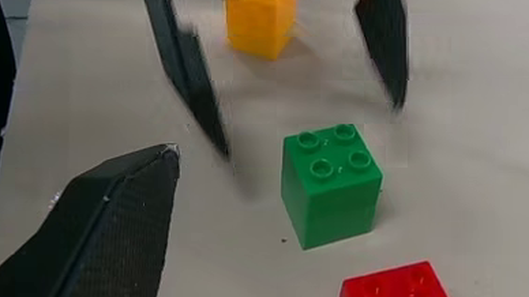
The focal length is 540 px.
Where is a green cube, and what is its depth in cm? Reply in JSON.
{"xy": [330, 176], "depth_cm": 19.3}
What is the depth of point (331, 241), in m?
0.211
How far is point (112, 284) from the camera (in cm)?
6.9
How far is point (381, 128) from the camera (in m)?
0.259
